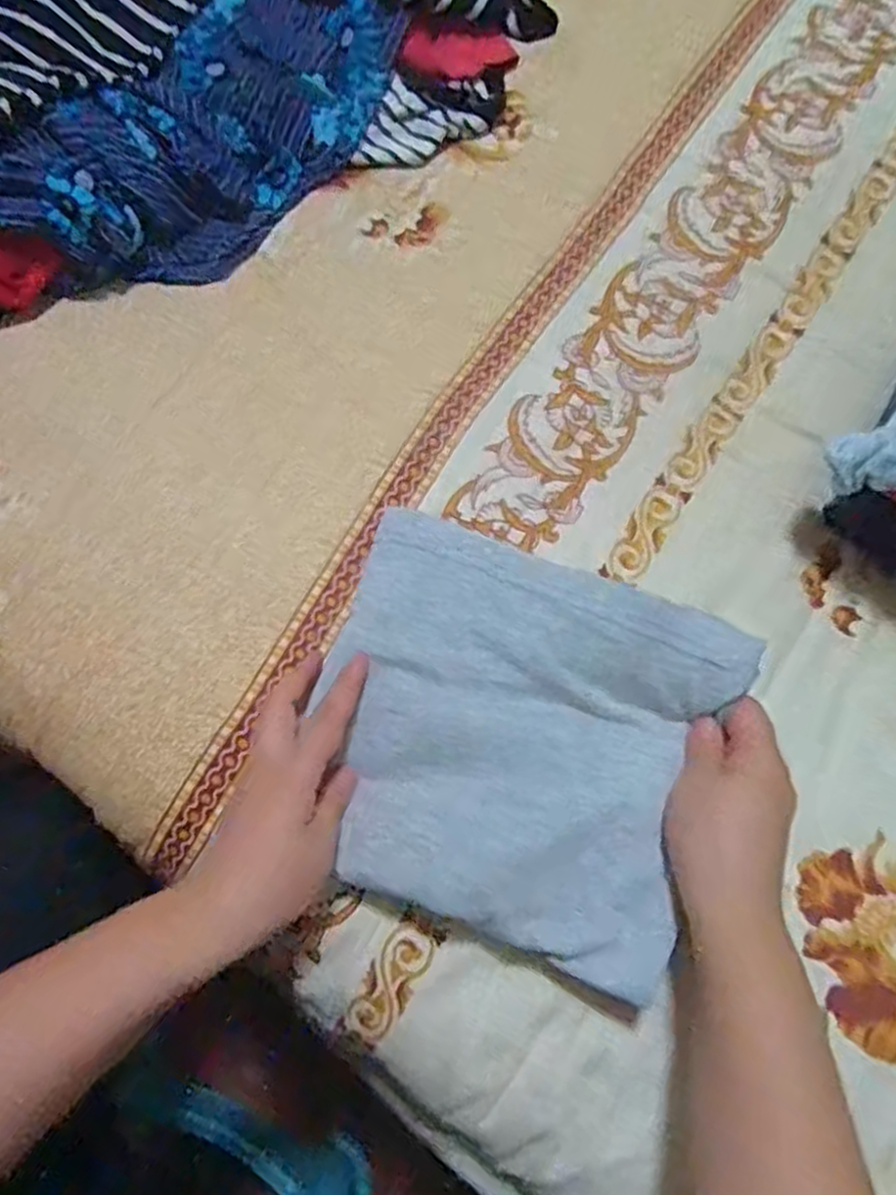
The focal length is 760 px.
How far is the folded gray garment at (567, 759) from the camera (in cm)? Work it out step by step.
Endpoints: (315, 686), (663, 810)
True span ~ 19.7 cm
Span in the image = sqrt((663 - 315)**2 + (810 - 686)**2) = 369 px
Depth = focal length * true span / span in the image = 760 * 19.7 / 369 = 40.6 cm
